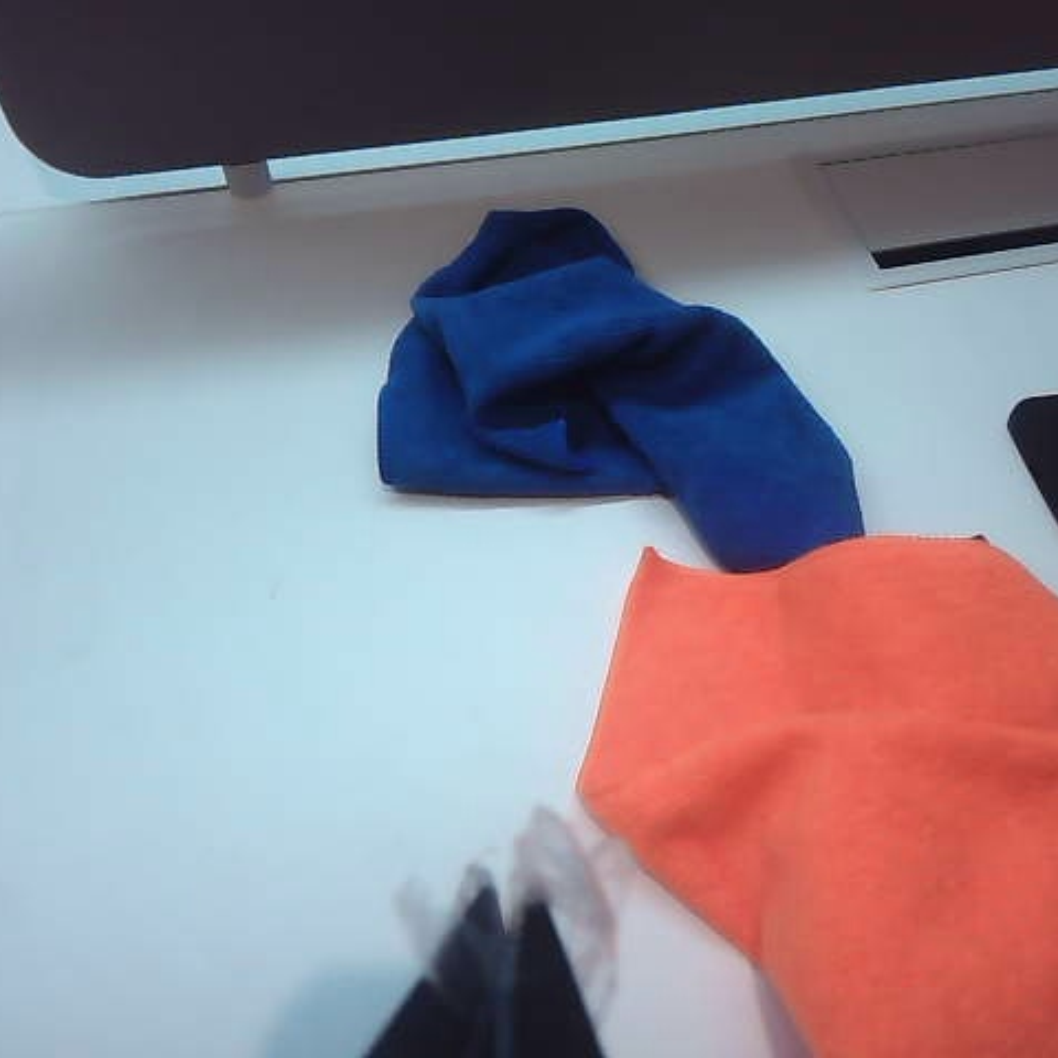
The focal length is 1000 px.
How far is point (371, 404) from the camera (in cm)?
46.5
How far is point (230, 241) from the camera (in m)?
0.528
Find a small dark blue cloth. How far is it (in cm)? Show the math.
Position in the image: (547, 375)
Endpoints: (403, 328), (832, 432)
Size in the image = √((832 − 403)² + (432 − 328)²) = 441 px
Physical size ≈ 20.2 cm
Distance = focal length × physical size / size in the image = 1000 × 20.2 / 441 = 45.8 cm
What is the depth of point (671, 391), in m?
0.439
